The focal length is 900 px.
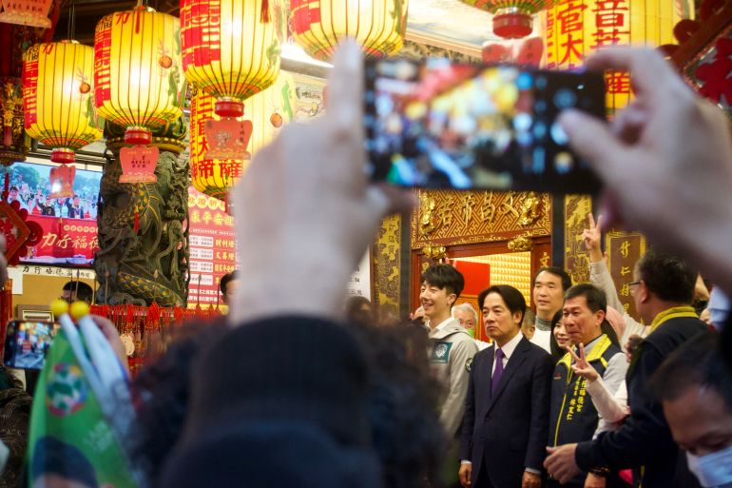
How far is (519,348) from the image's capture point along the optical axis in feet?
16.9

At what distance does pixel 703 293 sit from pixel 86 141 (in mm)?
4902

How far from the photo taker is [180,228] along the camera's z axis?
25.0 feet

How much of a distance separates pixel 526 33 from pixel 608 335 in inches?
70.0

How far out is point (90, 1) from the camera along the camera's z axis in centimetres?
841

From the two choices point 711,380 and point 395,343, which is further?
point 711,380

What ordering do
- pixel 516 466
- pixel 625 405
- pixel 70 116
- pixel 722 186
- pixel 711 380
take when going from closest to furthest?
pixel 722 186 < pixel 711 380 < pixel 625 405 < pixel 516 466 < pixel 70 116

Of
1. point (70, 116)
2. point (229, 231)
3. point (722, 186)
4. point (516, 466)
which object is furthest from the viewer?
point (229, 231)

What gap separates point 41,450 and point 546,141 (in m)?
0.69

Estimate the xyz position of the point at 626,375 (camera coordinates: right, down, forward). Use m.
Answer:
(1.07, 0.54, 3.70)

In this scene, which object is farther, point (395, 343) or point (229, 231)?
point (229, 231)

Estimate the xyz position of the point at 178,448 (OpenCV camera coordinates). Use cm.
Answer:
(-14, 15, 67)

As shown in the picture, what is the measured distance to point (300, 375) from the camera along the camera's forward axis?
641 mm

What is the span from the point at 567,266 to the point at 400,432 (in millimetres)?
8552

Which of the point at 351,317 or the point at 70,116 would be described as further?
the point at 70,116

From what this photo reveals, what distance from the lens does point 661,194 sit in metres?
0.67

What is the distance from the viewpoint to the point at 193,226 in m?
12.6

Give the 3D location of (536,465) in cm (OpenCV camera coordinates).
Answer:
(89, 116, 472)

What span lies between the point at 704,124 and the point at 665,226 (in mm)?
85

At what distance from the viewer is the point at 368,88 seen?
2.63ft

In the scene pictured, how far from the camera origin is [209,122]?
5.68 meters

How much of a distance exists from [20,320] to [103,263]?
6181 millimetres

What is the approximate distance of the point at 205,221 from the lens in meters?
12.8
